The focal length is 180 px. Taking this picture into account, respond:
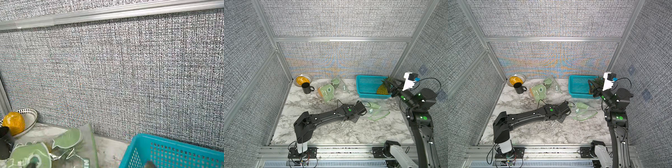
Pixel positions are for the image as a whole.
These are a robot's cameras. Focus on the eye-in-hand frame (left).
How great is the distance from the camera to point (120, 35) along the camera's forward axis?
0.592 m

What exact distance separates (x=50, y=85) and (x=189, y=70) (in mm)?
573

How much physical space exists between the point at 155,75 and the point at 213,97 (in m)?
0.175

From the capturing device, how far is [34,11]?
651 mm

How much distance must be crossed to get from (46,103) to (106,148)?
367 mm

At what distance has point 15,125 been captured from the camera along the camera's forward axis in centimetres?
79.6

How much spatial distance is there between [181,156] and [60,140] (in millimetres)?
390

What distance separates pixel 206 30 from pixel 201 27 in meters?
0.014

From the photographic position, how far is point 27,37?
73.3 centimetres

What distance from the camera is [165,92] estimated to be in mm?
629

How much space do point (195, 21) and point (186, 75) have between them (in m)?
0.153

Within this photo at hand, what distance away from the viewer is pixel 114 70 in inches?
25.90

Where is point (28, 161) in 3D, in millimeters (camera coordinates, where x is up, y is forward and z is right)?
(-236, 566, -277)

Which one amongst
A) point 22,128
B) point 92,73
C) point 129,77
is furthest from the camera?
point 22,128

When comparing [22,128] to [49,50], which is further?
[22,128]

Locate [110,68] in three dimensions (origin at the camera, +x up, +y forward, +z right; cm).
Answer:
(5.7, 66.0, -0.9)

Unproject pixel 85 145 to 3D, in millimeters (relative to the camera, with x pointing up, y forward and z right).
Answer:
(-208, 659, -102)

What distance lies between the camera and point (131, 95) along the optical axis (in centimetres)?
68.0

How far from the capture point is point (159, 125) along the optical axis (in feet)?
2.261

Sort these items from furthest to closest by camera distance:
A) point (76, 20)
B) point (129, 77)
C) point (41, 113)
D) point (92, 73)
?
point (41, 113)
point (92, 73)
point (129, 77)
point (76, 20)

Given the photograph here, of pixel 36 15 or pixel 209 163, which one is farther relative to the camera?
pixel 36 15

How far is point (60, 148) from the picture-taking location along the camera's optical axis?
0.605 metres

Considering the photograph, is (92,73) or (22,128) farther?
(22,128)
